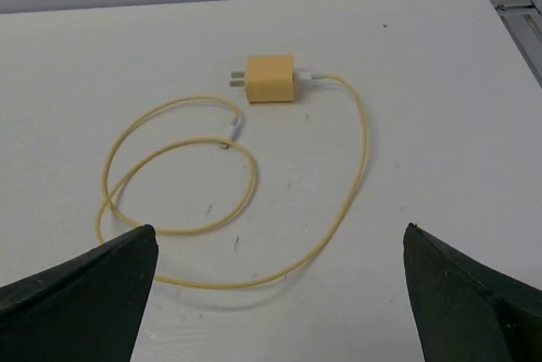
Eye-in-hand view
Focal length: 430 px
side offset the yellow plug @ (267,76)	Left: 0.7 inches.
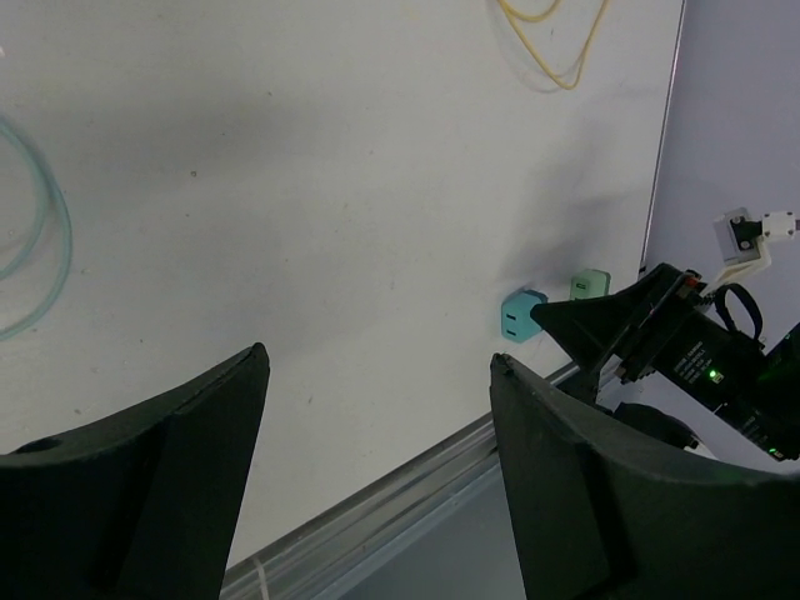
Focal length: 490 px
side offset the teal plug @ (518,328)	Right: 4.8 inches.
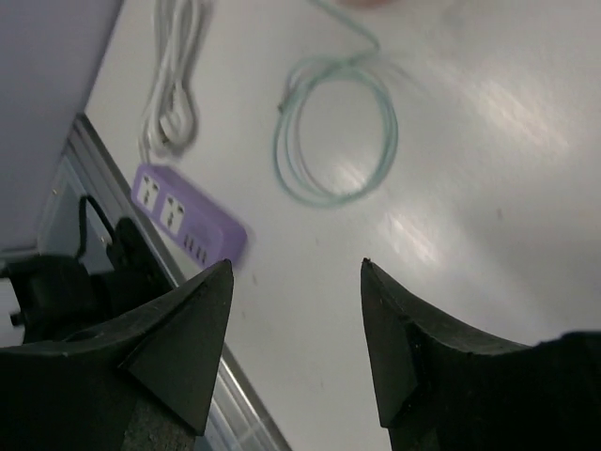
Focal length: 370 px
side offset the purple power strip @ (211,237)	Left: 3.4 inches.
